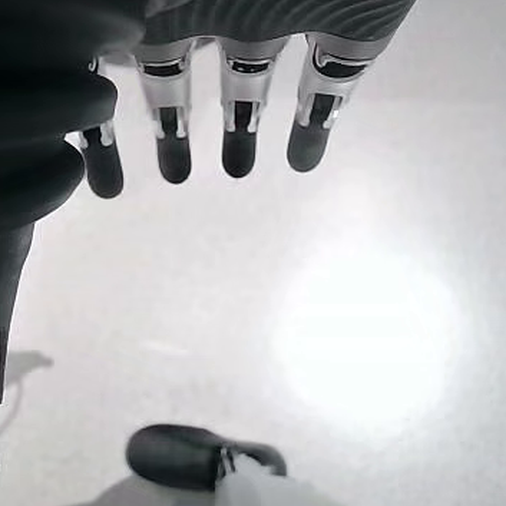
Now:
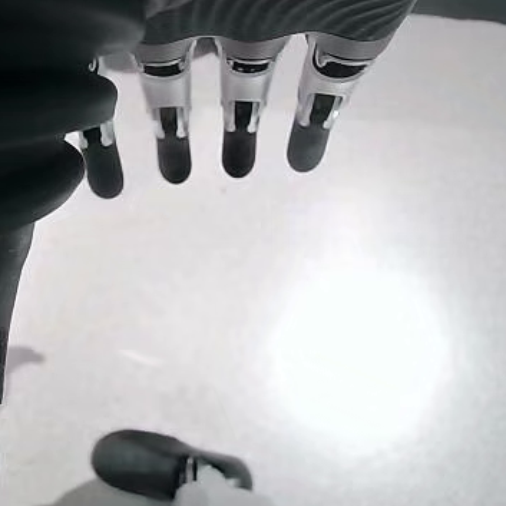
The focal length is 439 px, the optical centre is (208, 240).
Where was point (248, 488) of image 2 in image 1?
[283, 474]
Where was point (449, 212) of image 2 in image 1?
[463, 190]
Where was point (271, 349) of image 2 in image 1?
[294, 336]
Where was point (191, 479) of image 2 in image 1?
[230, 469]
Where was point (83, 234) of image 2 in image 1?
[99, 235]
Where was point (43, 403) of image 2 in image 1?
[73, 404]
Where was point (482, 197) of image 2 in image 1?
[495, 172]
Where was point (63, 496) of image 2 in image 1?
[100, 493]
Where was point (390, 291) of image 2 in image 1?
[409, 272]
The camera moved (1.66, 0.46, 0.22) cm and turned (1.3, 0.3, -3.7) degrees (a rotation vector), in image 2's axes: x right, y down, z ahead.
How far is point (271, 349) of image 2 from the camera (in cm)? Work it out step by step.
Match in image 1: (294, 336)
Lens distortion: small
With the camera's turn undone = (294, 336) rotated by (-1.3, -0.3, 3.7) degrees = (285, 352)
Shift in x = 285 − 271 = 14 px
Pixels from centre = 285 − 208 = 77 px
Depth = (focal length × move right − pixels from centre × move ahead) ÷ shift = (439 × 1.66 − 77 × 0.22) ÷ 14 = (728.74 − 16.94) ÷ 14 = 711.8 ÷ 14 = 50.8 cm
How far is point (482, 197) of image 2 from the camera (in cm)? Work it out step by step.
Match in image 1: (495, 172)
Lens distortion: small
With the camera's turn undone = (495, 172) rotated by (-1.3, -0.3, 3.7) degrees = (494, 201)
Shift in x = 494 − 482 = 12 px
Pixels from centre = 494 − 208 = 286 px
Depth = (focal length × move right − pixels from centre × move ahead) ÷ shift = (439 × 1.66 − 286 × 0.22) ÷ 12 = (728.74 − 62.92) ÷ 12 = 665.82 ÷ 12 = 55.5 cm
